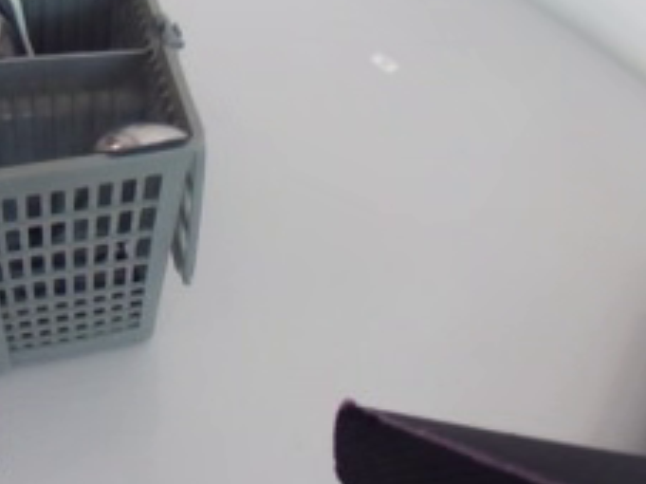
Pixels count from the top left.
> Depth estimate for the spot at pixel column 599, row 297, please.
14.7 in
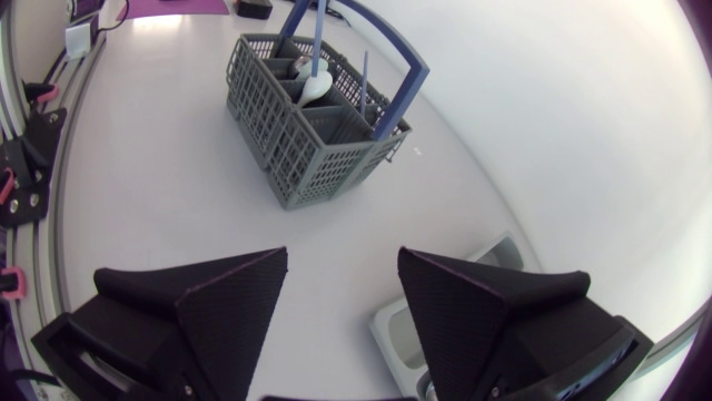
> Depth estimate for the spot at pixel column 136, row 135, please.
9.5 in
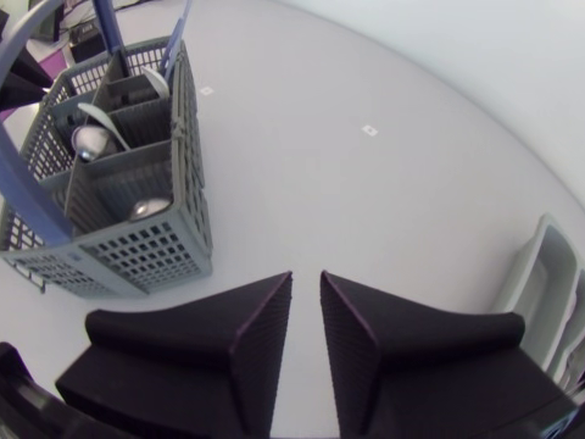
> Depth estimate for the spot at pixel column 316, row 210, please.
10.7 in
